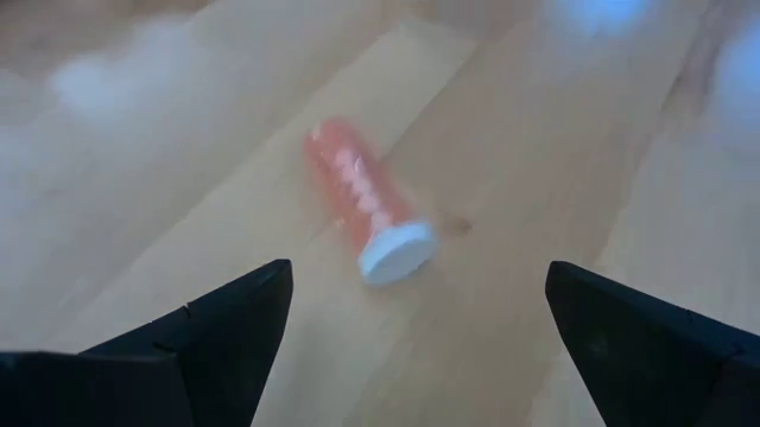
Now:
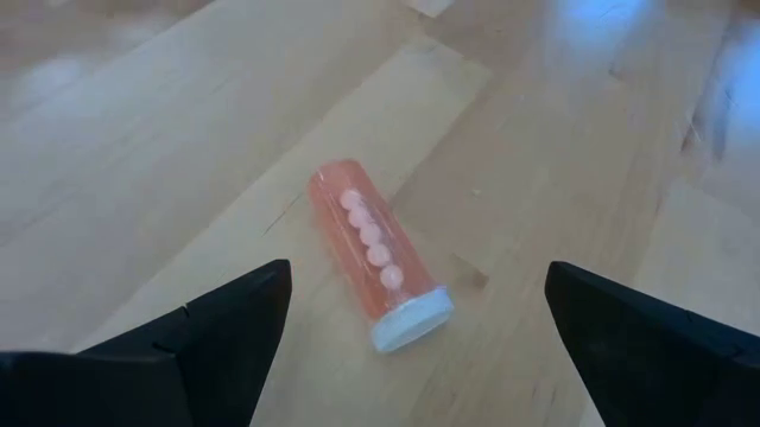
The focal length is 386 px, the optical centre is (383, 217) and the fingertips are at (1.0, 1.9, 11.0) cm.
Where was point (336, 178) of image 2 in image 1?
[331, 140]
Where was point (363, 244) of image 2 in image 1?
[355, 196]
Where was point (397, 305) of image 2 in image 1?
[378, 234]
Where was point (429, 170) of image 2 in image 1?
[419, 130]
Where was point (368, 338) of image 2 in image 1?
[357, 267]
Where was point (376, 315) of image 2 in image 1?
[362, 246]
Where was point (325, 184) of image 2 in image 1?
[322, 145]
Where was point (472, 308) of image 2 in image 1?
[457, 249]
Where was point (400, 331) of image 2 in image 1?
[382, 256]
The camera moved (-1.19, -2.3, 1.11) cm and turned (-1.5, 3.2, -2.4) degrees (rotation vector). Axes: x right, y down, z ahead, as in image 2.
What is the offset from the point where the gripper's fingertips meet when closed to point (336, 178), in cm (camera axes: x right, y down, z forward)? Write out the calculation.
Same point in image 1: (331, 140)
Lens distortion: small
With the camera's turn undone = (331, 140) rotated by (1.5, -3.2, 2.4) degrees = (312, 126)
Disparity in y = 126 − 178 = -52 px
Pixels from centre = 126 − 217 = -91 px
Depth = (focal length × move down − pixels from centre × move ahead) ÷ disparity = (386 × (-2.3) − (-91) × 1.11) ÷ (-52) = (-887.8 − (-101.01)) ÷ (-52) = -786.79 ÷ (-52) = 15.1 cm
Right of the camera = (x − centre x) × depth ÷ focal length = (336 − 383) × 15.1 ÷ 386 = -1.8 cm
Down from the camera = (y − centre y) × depth ÷ focal length = (178 − 217) × 15.1 ÷ 386 = -1.5 cm
From the fingertips = (right, down, depth) − fingertips = (-1.8, -1.5, 15.1) − (1.0, 1.9, 11.0) = (-2.8, -3.4, 4.1) cm
Between the fingers? no
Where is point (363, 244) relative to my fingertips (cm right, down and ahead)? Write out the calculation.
Same point in image 1: (355, 196)
Lens distortion: small
With the camera's turn undone = (355, 196) rotated by (1.5, -3.2, 2.4) degrees = (334, 184)
Disparity in y = 184 − 244 = -60 px
Pixels from centre = 184 − 217 = -33 px
Depth = (focal length × move down − pixels from centre × move ahead) ÷ disparity = (386 × (-2.3) − (-33) × 1.11) ÷ (-60) = (-887.8 − (-36.63)) ÷ (-60) = -851.17 ÷ (-60) = 14.2 cm
Right of the camera = (x − centre x) × depth ÷ focal length = (363 − 383) × 14.2 ÷ 386 = -0.7 cm
Down from the camera = (y − centre y) × depth ÷ focal length = (244 − 217) × 14.2 ÷ 386 = 1.0 cm
From the fingertips = (right, down, depth) − fingertips = (-0.7, 1.0, 14.2) − (1.0, 1.9, 11.0) = (-1.7, -0.9, 3.2) cm
Between the fingers? no
